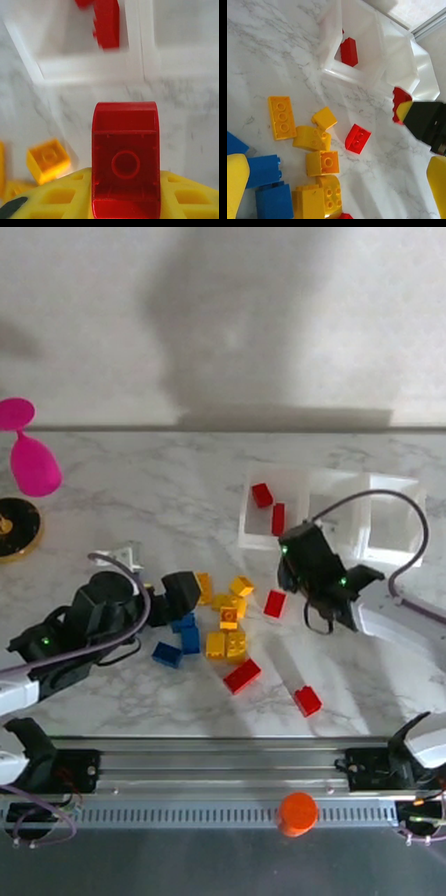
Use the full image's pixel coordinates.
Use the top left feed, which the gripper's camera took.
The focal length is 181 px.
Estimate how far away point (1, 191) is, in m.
0.19
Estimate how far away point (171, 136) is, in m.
0.18
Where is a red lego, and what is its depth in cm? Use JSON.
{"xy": [125, 159], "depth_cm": 8.5}
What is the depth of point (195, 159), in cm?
17.2
